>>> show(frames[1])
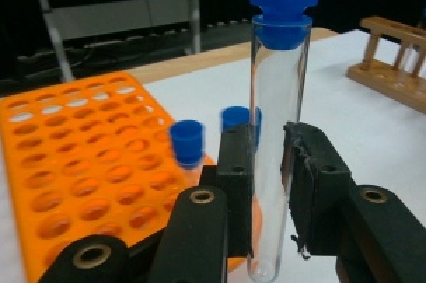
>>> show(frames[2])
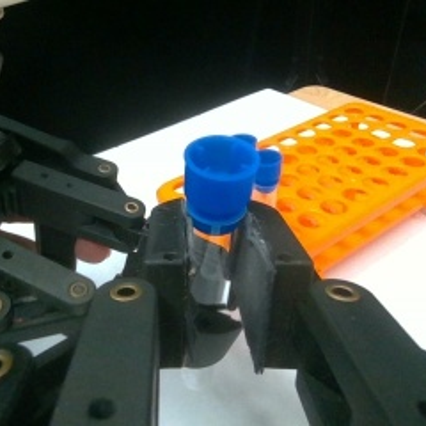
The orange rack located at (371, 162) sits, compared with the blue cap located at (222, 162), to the right in the photo.
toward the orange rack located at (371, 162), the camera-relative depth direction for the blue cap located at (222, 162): farther
